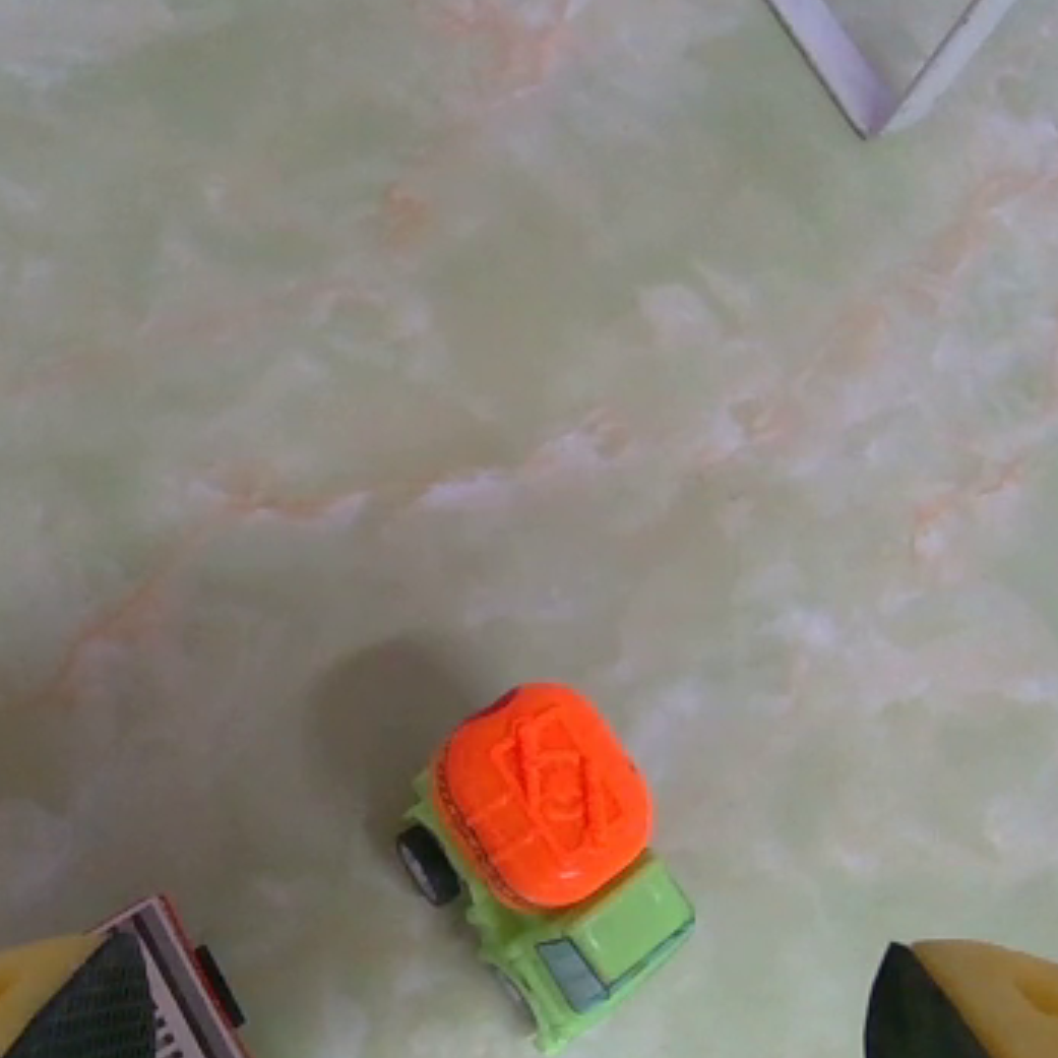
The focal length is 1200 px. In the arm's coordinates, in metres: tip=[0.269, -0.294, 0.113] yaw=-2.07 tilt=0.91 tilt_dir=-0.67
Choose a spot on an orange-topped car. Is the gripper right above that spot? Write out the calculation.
Orange-topped car: at (532, 815)
Going straight down, the gripper lands at: (379, 970)
Gap right in the image: about 0.015 m
Gap up in the image: about 0.018 m
Image right, in the arm's axes = (cos(yaw), sin(yaw)) = (cos(-2.07), sin(-2.07)) = (-0.479, -0.878)
Image up, in the arm's axes = (-sin(yaw), cos(yaw)) = (0.878, -0.479)
Move = gap right * image right + gap up * image up = 0.015 * (-0.479, -0.878) + 0.018 * (0.878, -0.479) = (0.009, -0.022) m
New position = tip + move = (0.269, -0.294) + (0.009, -0.022) = (0.278, -0.316) m
Length of the move = sqrt(0.009^2 + (-0.022)^2) = 0.024 m
Lined up (within 0.02 m)? 0.024 >= 0.02, so no
